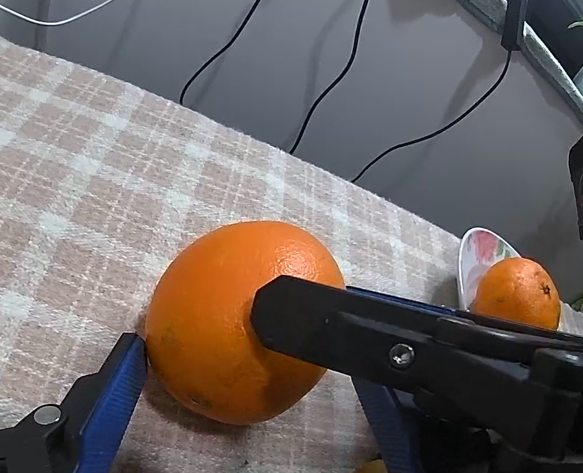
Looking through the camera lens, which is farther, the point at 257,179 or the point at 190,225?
the point at 257,179

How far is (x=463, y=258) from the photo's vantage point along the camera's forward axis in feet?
0.77

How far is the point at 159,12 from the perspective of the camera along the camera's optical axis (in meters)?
0.33

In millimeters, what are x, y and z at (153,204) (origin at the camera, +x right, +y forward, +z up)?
(-64, 167, 15)

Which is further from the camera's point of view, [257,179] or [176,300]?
[257,179]

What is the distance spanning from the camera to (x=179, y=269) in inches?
4.28

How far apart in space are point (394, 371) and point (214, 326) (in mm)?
48

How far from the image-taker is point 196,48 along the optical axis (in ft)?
1.19

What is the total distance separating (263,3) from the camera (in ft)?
1.07

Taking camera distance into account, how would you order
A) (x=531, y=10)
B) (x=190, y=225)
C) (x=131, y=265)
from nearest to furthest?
(x=131, y=265) → (x=190, y=225) → (x=531, y=10)

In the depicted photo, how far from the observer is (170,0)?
31.6 cm

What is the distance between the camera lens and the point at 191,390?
0.10 metres

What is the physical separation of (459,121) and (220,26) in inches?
11.90

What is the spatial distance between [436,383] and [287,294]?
4.1 cm

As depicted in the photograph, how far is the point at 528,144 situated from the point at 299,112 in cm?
32.1

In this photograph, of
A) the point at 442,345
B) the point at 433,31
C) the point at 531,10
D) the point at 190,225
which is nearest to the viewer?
the point at 442,345

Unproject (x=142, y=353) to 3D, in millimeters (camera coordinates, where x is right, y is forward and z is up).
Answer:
(-44, 105, -36)

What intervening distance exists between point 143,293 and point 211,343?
0.06 m

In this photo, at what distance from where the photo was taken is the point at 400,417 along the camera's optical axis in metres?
0.08

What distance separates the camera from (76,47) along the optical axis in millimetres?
340

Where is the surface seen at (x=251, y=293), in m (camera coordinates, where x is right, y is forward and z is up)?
(-0.011, 0.101, -0.015)

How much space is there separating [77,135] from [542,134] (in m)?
0.53

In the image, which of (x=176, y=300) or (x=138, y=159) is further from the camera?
(x=138, y=159)
